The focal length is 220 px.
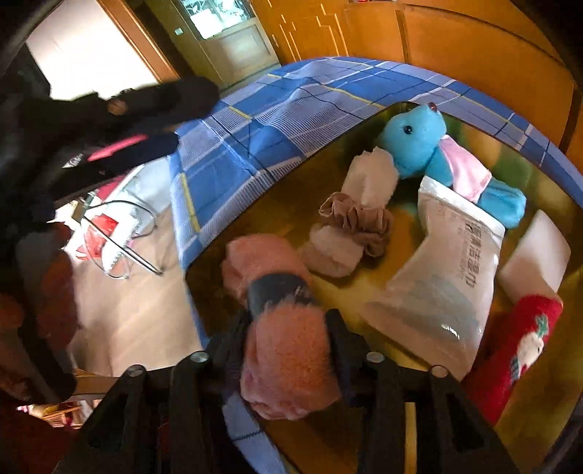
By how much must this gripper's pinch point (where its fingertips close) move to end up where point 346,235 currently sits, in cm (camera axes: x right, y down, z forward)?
(3.9, -4.9, 1.6)

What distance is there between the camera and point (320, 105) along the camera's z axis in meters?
0.291

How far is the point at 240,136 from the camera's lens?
32.2 cm

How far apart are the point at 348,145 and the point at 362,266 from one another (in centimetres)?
10.8

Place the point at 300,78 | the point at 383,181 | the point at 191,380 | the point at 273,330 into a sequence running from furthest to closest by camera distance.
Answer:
the point at 300,78, the point at 383,181, the point at 273,330, the point at 191,380

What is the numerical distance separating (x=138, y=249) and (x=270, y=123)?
4.187ft

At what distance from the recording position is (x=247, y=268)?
0.126 m

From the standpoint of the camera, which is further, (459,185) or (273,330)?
(459,185)

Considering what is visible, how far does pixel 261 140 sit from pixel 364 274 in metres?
0.228

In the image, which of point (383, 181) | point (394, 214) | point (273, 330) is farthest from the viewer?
point (394, 214)

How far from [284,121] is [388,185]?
0.711 feet

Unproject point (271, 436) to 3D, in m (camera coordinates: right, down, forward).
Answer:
(-0.010, 0.127, 0.118)

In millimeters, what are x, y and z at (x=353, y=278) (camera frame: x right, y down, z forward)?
(49, 17, 157)

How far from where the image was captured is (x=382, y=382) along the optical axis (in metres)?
0.060

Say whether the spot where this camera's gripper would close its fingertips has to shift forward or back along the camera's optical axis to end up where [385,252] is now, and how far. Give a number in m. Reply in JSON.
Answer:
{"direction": "forward", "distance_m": 0.029}

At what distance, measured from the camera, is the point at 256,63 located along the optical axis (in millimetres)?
2257

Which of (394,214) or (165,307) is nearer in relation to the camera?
(394,214)

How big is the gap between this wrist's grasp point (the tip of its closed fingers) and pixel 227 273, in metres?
0.047

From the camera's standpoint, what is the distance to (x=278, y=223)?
0.592ft

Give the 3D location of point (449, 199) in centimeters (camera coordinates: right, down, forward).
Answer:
(11.8, -4.0, 12.8)

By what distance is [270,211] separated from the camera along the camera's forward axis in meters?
0.172

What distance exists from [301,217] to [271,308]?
0.107 m

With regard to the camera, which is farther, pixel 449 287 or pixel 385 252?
pixel 385 252

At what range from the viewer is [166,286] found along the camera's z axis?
3.188 ft

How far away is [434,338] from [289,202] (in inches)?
5.68

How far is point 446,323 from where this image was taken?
10.0 centimetres

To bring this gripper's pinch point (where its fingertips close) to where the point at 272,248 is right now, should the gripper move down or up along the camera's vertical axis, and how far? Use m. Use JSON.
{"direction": "up", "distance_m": 0.040}
